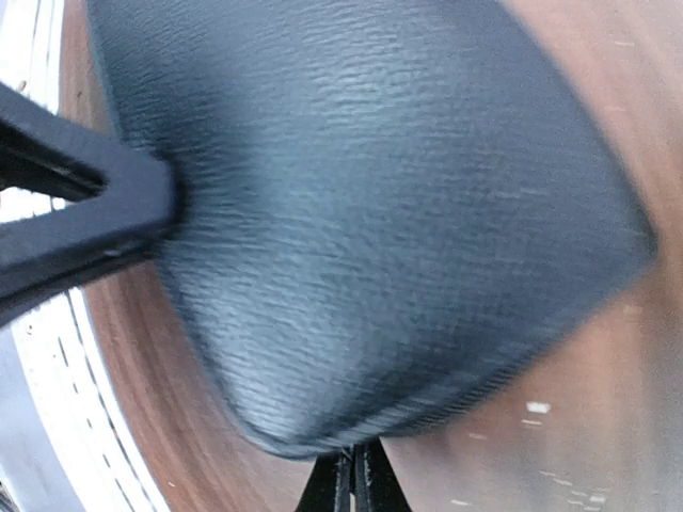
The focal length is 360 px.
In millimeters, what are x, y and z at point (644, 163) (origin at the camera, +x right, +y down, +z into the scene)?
(83, -25, 76)

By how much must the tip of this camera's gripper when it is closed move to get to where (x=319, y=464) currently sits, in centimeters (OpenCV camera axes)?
(-0.8, -0.6, -1.9)

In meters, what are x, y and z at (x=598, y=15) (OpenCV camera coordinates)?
(0.076, -0.072, 0.074)

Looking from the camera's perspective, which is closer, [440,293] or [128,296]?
[440,293]

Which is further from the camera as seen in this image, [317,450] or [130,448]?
[130,448]

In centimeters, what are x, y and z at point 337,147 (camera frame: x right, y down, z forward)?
(-0.2, -2.7, 9.0)

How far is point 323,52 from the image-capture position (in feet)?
0.30

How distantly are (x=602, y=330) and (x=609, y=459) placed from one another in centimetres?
4.7

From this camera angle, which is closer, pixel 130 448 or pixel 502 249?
pixel 502 249

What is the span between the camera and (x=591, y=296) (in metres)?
0.08

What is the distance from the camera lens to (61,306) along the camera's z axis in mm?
162

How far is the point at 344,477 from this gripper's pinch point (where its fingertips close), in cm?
2.2

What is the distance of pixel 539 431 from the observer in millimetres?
90

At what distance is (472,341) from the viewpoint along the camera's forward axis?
0.08m

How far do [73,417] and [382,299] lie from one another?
22.4cm

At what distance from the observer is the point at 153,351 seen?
13.6 centimetres

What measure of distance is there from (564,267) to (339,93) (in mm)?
74

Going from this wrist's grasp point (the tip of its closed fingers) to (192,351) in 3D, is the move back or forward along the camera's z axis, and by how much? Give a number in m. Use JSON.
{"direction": "forward", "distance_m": 0.036}

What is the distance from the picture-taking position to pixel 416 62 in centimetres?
8.7

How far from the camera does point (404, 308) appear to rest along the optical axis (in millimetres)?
85

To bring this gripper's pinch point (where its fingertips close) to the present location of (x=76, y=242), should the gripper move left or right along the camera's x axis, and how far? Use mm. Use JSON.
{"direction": "left", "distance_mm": 54}

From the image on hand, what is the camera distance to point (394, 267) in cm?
8.6

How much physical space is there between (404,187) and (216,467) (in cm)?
13.7

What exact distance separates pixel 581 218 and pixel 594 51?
0.05 m

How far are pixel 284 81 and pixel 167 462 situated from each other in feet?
0.57
